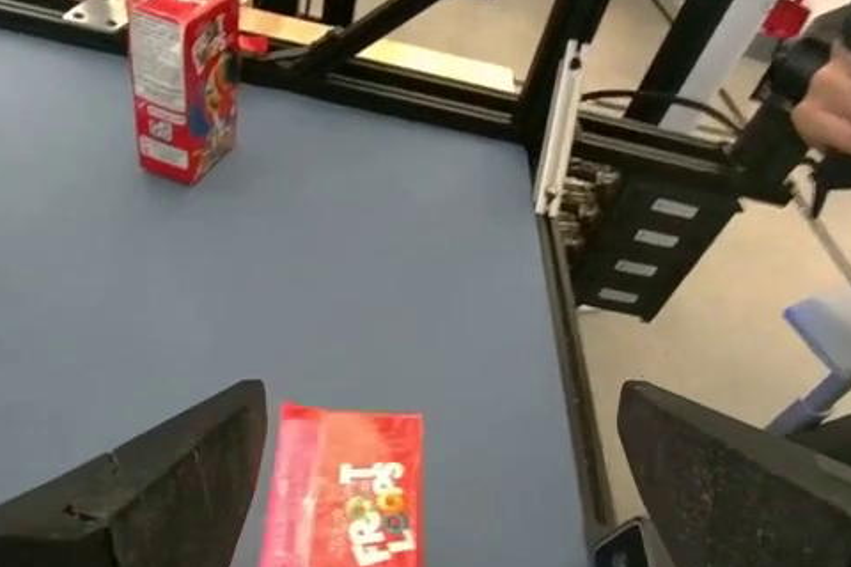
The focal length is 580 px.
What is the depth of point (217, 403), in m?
0.094
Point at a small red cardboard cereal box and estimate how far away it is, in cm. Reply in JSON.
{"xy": [343, 555], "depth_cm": 14.3}
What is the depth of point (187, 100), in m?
0.372
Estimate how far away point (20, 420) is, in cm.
27.7
